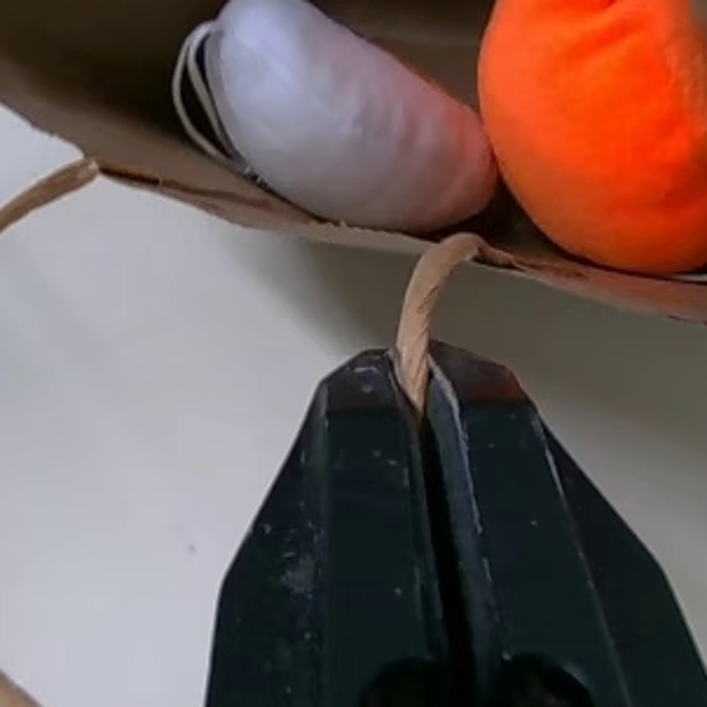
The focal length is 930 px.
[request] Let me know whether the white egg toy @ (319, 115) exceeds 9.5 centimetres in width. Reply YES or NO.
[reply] NO.
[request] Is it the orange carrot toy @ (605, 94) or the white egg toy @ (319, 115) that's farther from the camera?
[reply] white egg toy
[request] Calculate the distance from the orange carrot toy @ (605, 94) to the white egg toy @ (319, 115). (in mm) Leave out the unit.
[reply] 62
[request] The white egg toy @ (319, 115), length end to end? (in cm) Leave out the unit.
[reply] 8.3
